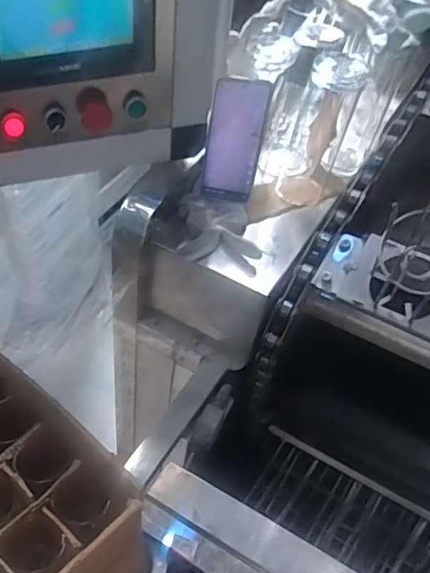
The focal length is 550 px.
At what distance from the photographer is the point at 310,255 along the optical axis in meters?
0.789

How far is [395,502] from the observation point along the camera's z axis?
0.960m

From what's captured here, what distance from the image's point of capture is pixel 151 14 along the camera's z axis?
2.211 feet

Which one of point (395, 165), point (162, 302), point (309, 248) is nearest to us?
point (309, 248)

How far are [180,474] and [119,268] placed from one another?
12.35 inches

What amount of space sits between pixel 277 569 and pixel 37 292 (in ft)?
5.274

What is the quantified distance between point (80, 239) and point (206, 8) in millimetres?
1433

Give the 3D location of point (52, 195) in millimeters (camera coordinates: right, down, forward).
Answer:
(-561, -305, 1876)

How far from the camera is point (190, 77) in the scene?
2.491 ft

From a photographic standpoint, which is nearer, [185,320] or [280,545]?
[280,545]

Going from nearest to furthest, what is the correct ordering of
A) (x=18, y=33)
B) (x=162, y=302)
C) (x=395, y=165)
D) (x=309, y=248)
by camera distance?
(x=18, y=33), (x=309, y=248), (x=162, y=302), (x=395, y=165)

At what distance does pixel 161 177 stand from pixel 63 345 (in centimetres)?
138.0

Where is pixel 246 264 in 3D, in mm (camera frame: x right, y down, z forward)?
(38, -25, 794)

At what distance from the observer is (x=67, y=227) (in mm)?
2031

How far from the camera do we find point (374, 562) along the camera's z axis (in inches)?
37.51

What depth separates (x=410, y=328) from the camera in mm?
722

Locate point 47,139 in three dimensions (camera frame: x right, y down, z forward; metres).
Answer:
(-0.222, -0.188, 0.723)

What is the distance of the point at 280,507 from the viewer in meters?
0.998

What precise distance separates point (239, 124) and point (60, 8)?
11.22 inches

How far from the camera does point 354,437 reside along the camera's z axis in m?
1.307

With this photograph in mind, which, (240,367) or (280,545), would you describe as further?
(240,367)

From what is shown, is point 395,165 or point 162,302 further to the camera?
point 395,165

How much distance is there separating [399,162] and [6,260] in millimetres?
1166
